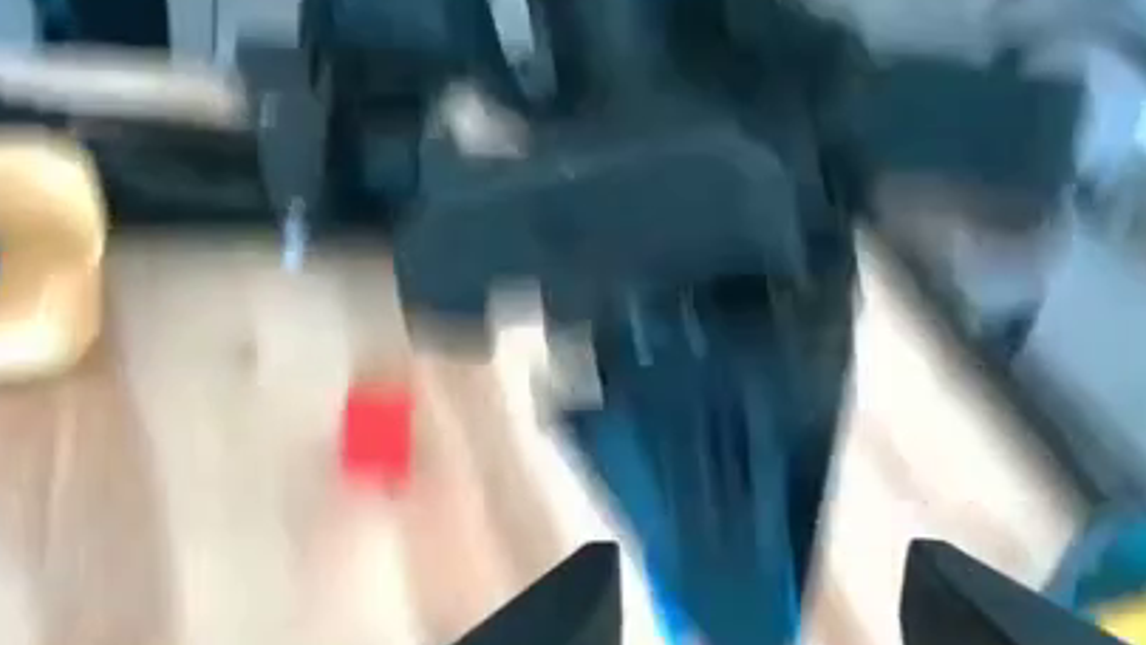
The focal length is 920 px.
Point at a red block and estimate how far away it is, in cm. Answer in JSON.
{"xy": [377, 403], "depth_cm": 42.1}
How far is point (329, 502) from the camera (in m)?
0.412
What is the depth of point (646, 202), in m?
0.120
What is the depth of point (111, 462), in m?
0.391
